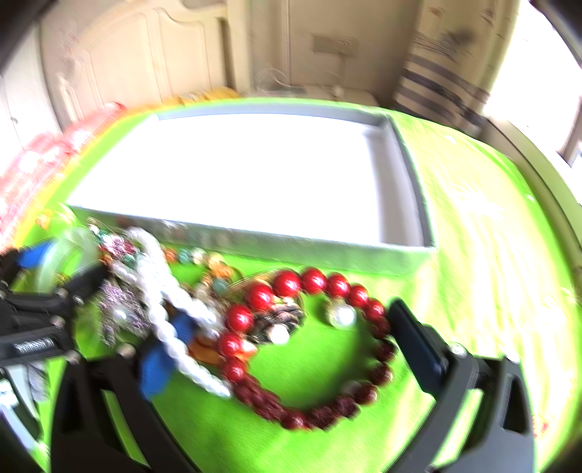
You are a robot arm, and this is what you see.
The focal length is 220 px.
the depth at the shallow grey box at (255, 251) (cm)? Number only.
11.9

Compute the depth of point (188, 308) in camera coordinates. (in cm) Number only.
7.9

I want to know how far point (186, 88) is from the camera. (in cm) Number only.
80.8

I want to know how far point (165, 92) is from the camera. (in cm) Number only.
81.6

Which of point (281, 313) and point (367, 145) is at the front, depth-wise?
point (281, 313)

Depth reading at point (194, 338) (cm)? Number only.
9.1

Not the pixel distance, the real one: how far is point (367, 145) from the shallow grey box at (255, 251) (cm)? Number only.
16.3

